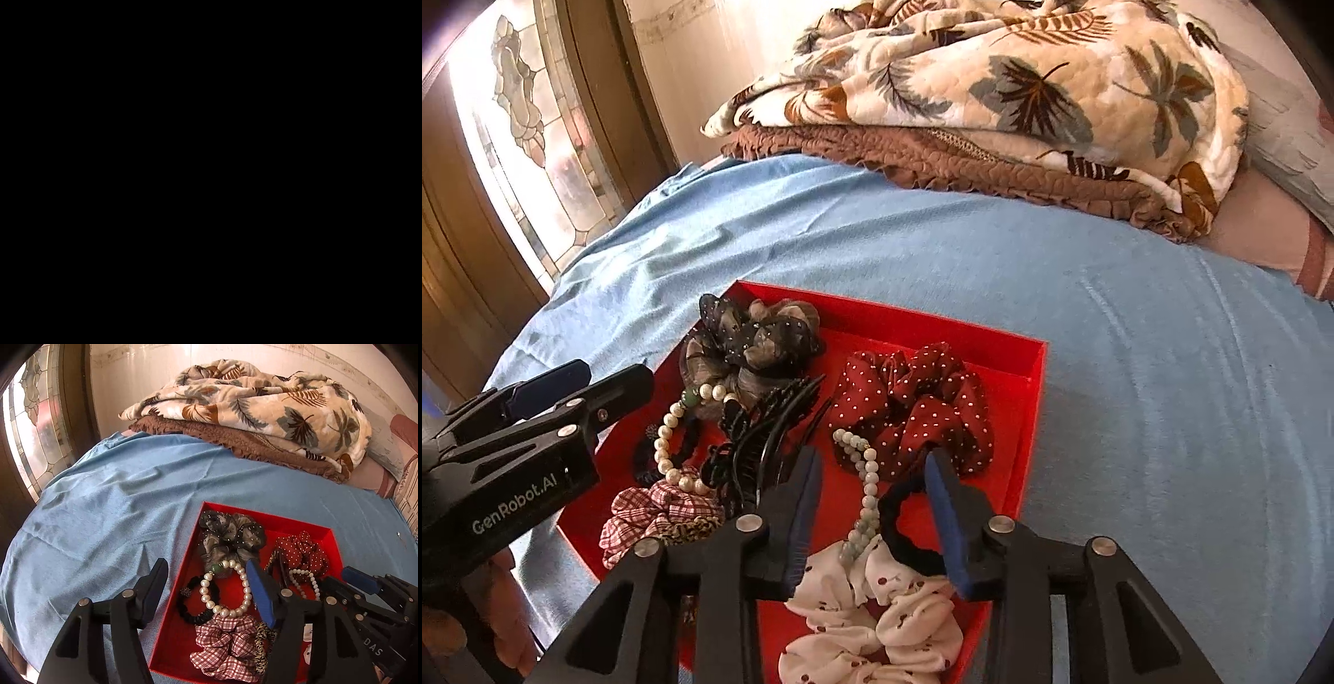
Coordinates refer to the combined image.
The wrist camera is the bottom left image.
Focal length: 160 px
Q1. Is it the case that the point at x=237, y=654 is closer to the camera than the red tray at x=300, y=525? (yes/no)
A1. yes

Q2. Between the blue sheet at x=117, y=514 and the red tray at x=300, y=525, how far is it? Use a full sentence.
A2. The real-world distance between the red tray at x=300, y=525 and the blue sheet at x=117, y=514 is approximately 32.2 cm.

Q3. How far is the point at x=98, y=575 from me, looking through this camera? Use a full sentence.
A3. Along the camera's viewing axis, the point at x=98, y=575 is 17.5 cm out.

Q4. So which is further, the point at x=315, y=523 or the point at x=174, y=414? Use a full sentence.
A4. Of the point at x=315, y=523 and the point at x=174, y=414, the one with the larger depth is the point at x=174, y=414.

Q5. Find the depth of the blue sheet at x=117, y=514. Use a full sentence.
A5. Seen from the camera, the blue sheet at x=117, y=514 lies at a depth of 26.3 cm.

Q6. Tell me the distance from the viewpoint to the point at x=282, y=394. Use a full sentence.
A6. As far as I can tell, the point at x=282, y=394 is 35.4 cm from the camera.

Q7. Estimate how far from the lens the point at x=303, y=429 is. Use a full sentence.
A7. In this image, the depth of the point at x=303, y=429 is roughly 34.5 cm.

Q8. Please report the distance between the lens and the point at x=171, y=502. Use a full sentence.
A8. The distance from the camera to the point at x=171, y=502 is 29.1 cm.

